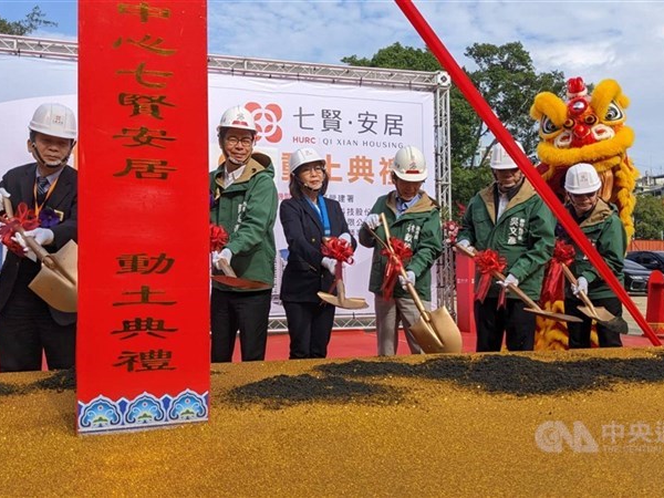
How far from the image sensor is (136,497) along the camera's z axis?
4.69 feet

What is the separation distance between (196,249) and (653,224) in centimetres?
3406

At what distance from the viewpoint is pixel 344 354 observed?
6.13m

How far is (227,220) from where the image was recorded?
352 cm

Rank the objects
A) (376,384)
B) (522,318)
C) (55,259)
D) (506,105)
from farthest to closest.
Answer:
(506,105) > (522,318) > (55,259) > (376,384)

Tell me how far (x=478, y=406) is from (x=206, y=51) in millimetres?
1370

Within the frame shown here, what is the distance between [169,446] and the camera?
166cm

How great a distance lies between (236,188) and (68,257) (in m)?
1.05

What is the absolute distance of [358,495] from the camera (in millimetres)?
1478

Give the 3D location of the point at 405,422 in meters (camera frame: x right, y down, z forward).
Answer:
(0.21, 0.49, 1.85)

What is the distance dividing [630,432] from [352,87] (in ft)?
20.0

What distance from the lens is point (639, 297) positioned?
617 inches

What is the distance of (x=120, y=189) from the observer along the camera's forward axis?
1.79 meters

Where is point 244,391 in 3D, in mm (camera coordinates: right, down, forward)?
(-288, 466, 2132)

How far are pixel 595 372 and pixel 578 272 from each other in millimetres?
1781

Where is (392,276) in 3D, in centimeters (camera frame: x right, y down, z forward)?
(34, 15, 369)

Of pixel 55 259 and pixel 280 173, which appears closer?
pixel 55 259

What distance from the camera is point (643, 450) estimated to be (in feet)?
5.90

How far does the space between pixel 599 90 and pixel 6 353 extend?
4884mm

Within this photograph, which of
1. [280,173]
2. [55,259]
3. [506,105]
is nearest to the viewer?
[55,259]

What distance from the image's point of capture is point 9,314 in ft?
9.49

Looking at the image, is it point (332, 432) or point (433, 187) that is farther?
point (433, 187)
